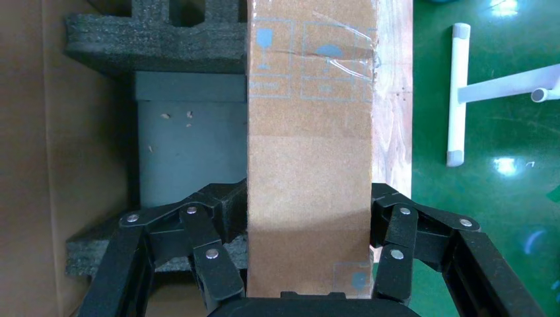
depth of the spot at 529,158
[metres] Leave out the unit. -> 1.292
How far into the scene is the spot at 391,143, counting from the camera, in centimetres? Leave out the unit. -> 106.1
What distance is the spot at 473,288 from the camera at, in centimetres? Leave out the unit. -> 8.7
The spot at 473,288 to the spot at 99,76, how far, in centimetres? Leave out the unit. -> 44.0
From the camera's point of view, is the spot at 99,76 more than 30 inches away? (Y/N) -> N
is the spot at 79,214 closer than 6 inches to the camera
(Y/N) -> N
